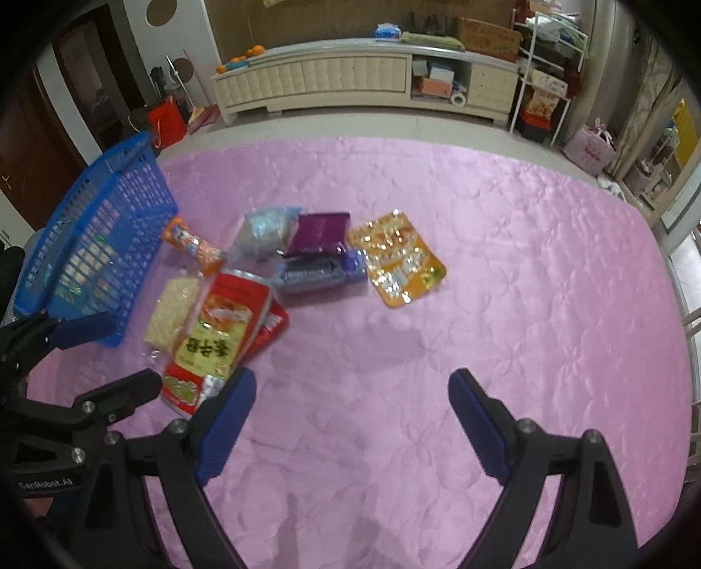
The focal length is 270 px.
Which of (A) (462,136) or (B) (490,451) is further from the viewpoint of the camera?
(A) (462,136)

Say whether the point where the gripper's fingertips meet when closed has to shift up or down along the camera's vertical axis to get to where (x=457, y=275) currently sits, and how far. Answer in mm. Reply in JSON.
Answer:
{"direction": "up", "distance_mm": 57}

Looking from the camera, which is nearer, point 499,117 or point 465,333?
point 465,333

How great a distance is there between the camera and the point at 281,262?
22.7 centimetres

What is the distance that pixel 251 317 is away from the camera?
213 mm

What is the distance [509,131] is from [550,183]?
128.6 centimetres

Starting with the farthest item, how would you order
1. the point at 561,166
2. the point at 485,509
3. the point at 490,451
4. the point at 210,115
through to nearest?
the point at 210,115, the point at 561,166, the point at 485,509, the point at 490,451

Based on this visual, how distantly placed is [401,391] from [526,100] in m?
1.619

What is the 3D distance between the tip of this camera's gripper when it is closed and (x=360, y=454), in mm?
86

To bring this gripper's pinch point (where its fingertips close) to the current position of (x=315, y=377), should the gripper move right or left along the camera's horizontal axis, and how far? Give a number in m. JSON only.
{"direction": "left", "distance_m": 0.029}

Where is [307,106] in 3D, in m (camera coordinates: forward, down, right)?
(1.223, -1.089, -0.248)

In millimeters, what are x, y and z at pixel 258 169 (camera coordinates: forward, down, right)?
(329, -180, -130)

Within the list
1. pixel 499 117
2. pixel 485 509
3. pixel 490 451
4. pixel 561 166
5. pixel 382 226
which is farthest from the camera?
pixel 499 117

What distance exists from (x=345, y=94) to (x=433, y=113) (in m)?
0.494

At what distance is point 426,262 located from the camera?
0.231m

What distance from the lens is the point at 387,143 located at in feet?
1.095

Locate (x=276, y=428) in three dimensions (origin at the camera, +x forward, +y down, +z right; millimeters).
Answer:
(180, 99, -57)

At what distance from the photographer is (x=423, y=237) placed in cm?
25.3

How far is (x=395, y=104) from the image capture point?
116.9 centimetres

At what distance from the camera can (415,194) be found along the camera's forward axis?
283 mm

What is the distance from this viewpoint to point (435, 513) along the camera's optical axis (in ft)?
0.466

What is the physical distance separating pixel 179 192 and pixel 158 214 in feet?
0.201

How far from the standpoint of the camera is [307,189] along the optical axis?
0.978ft

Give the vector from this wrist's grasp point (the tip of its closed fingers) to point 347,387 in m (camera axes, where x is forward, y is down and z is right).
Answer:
(0.064, 0.030, -0.004)

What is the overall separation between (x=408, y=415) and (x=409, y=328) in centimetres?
7.0

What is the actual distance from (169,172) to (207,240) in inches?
9.89

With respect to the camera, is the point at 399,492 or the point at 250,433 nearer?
the point at 399,492
